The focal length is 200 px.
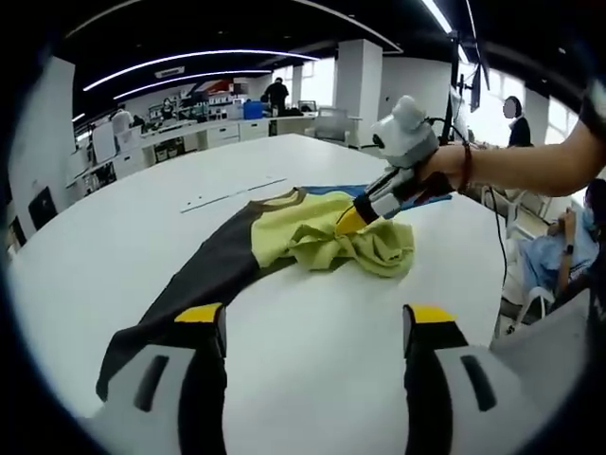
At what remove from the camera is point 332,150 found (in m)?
0.83

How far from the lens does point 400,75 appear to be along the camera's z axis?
354.5 cm

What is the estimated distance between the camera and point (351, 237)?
0.893ft

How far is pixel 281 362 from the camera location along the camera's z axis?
0.543ft

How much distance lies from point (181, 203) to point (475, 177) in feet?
1.91

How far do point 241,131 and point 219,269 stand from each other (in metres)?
2.27

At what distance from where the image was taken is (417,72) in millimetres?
3201

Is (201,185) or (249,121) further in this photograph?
(249,121)

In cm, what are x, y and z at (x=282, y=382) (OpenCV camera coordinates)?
(-2.9, 15.4, 14.7)

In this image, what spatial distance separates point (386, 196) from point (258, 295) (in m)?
0.20

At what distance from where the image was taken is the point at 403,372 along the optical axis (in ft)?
0.49

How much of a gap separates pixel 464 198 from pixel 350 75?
4319mm

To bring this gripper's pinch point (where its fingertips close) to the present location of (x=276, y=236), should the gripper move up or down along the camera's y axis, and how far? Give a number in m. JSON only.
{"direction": "up", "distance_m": 0.029}

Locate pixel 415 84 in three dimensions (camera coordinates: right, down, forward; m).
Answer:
(2.423, -3.259, 3.392)

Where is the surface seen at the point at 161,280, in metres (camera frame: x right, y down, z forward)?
(-0.229, 0.086, 0.231)

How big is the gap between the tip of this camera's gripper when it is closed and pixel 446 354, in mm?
91

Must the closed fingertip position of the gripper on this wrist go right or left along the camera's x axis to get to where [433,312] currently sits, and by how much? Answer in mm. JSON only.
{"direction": "right", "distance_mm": 69}

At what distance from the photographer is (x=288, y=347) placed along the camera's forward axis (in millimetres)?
180

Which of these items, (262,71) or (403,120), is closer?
(403,120)

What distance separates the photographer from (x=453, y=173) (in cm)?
19.8

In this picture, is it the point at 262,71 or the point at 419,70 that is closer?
the point at 419,70

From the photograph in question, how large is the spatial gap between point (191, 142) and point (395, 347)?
4960 millimetres

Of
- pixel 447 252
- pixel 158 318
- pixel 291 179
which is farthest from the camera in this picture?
pixel 291 179

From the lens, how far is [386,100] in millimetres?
4119

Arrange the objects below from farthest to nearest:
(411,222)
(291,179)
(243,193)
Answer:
1. (291,179)
2. (243,193)
3. (411,222)

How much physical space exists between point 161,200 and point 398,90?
207.43 inches

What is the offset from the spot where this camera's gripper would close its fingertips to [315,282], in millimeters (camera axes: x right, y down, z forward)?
(7, 27, 133)
